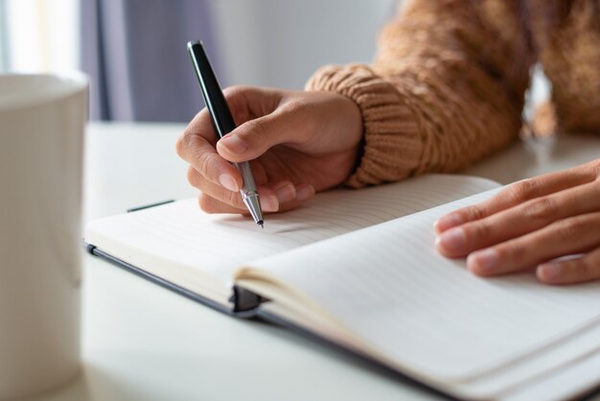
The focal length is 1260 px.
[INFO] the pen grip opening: 12 millimeters.
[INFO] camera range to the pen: 811 millimeters.
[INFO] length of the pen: 128 millimeters.
